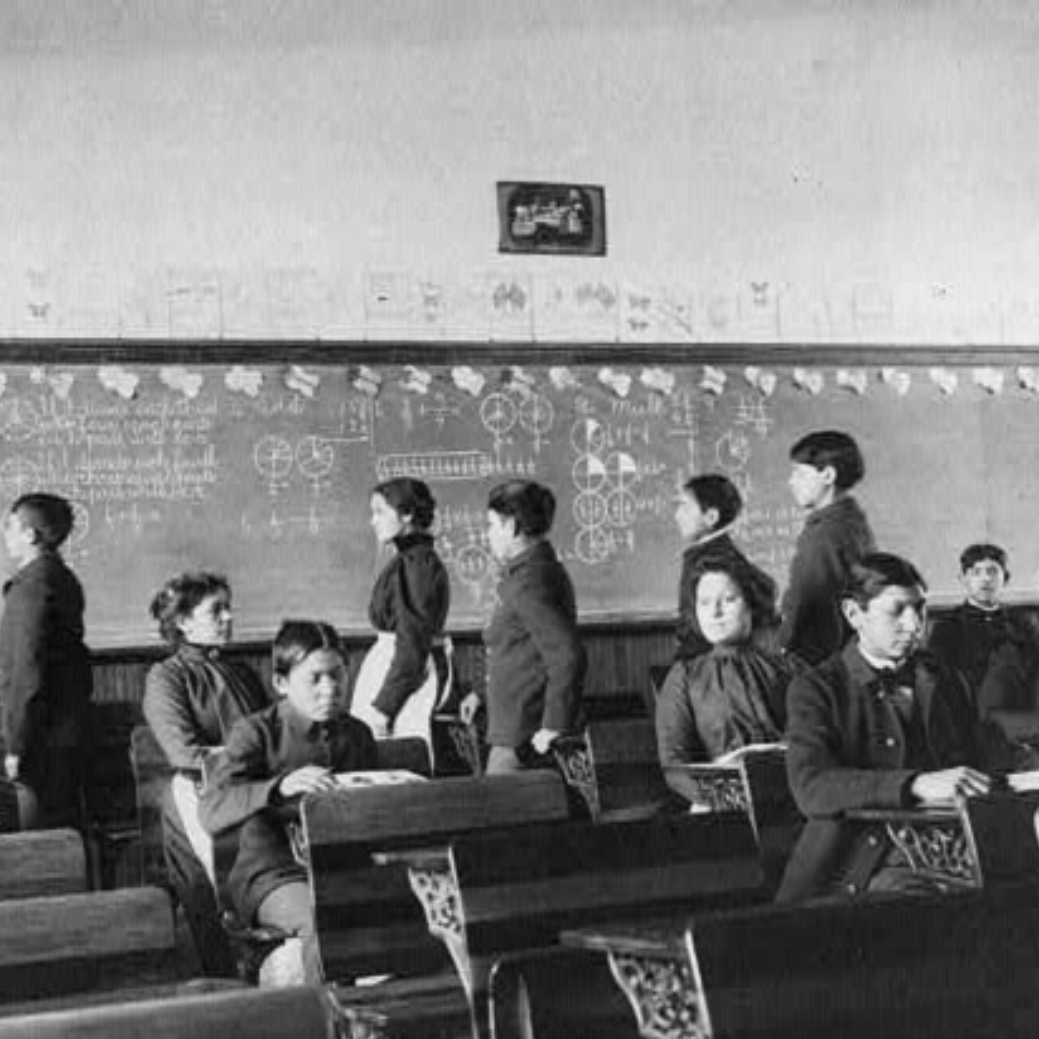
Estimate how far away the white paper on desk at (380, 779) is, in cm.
358.8
